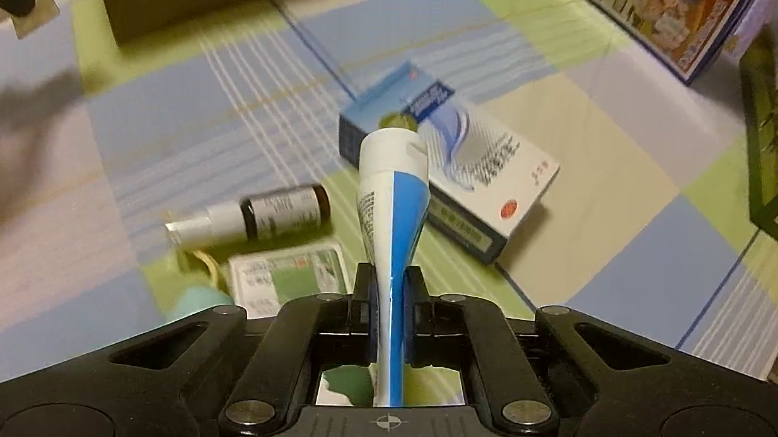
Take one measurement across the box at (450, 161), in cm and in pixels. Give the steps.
Physical size ≈ 11.7 cm
Edge pixels: (359, 96), (525, 215)
Size in pixels = √((525 - 359)² + (215 - 96)²) = 204 px
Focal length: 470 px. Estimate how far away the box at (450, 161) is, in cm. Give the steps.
Depth = focal length × physical size / size in pixels = 470 × 11.7 / 204 = 27.0 cm
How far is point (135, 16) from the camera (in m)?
0.324
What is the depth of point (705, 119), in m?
0.382
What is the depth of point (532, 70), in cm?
37.8
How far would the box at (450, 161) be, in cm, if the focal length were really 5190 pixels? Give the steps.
Depth = focal length × physical size / size in pixels = 5190 × 11.7 / 204 = 297.7 cm
